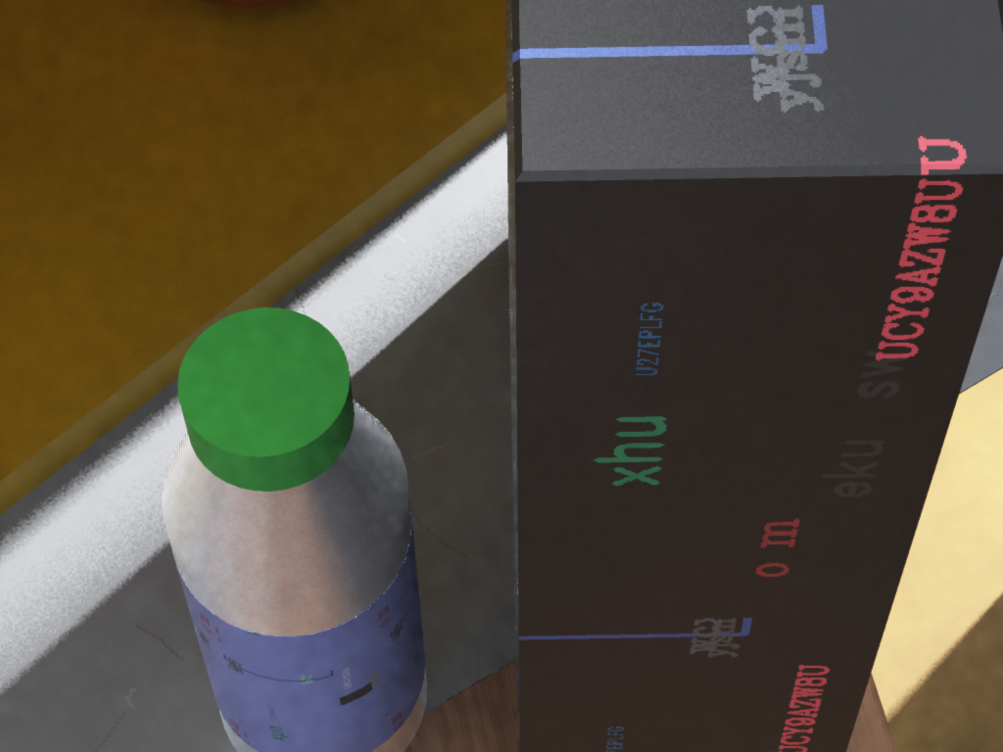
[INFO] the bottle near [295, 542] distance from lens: 43 centimetres
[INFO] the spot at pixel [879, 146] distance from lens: 25 centimetres
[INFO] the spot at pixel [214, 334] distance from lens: 42 centimetres
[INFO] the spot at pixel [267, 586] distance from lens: 44 centimetres
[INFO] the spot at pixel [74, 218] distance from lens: 59 centimetres
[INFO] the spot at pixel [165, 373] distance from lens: 58 centimetres
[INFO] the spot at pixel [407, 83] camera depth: 61 centimetres
